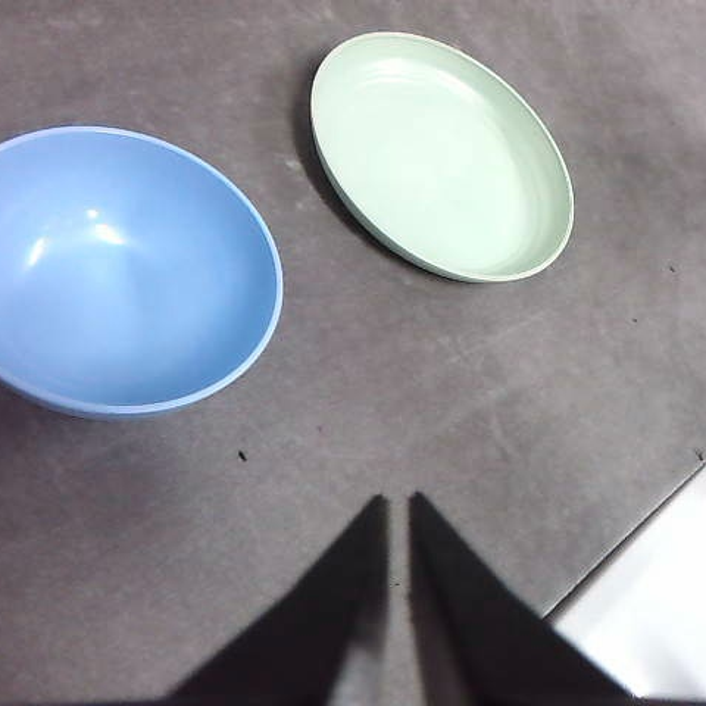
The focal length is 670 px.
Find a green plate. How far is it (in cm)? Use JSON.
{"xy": [434, 150], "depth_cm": 46.9}
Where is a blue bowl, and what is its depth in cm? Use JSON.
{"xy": [103, 271], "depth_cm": 32.1}
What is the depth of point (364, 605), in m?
0.086
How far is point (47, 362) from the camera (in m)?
0.291
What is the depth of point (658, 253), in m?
0.547
